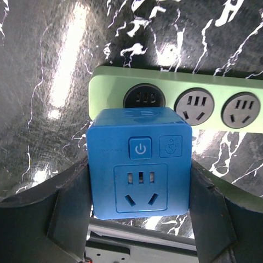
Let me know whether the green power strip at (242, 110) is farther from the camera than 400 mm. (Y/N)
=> N
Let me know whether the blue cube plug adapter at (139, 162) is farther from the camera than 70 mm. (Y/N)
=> Y
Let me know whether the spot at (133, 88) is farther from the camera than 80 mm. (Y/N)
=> Y
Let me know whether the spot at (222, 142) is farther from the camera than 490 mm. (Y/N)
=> N
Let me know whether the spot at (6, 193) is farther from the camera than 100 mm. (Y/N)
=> Y
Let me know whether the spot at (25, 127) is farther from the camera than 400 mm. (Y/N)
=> N
